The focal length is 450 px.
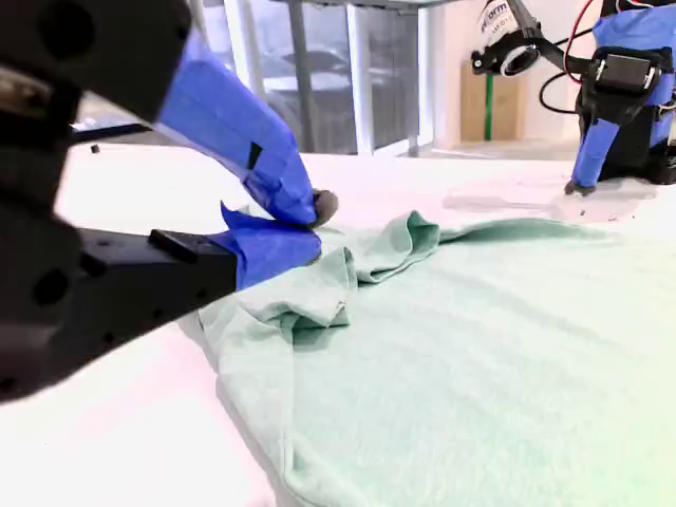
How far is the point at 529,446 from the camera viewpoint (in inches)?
5.66

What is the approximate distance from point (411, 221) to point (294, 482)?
0.705 ft

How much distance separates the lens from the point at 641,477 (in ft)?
0.43

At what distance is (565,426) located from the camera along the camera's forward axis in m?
0.15

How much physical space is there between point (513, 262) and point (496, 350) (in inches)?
4.17

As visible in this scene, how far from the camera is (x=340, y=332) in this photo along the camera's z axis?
217 mm

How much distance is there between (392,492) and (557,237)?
0.25 metres

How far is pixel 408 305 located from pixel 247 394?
98mm

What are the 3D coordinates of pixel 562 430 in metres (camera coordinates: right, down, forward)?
(0.065, 0.066, 0.150)

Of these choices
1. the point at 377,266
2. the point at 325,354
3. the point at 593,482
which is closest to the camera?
the point at 593,482

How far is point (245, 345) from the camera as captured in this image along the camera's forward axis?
20.1 centimetres

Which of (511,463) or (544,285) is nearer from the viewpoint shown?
(511,463)

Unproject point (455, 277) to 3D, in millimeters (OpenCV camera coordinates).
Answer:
(56, 22, 269)

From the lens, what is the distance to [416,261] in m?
0.30

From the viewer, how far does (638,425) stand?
151 millimetres

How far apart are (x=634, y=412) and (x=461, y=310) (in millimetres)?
88

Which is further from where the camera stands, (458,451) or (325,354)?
(325,354)

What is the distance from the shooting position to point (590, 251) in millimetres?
296

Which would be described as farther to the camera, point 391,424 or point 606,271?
point 606,271

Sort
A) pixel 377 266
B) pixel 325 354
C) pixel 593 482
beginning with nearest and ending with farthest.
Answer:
pixel 593 482
pixel 325 354
pixel 377 266

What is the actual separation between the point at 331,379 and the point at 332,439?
3.3cm

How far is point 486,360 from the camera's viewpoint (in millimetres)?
188

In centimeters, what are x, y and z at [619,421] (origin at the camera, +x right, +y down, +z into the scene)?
(8.4, 6.4, 15.2)
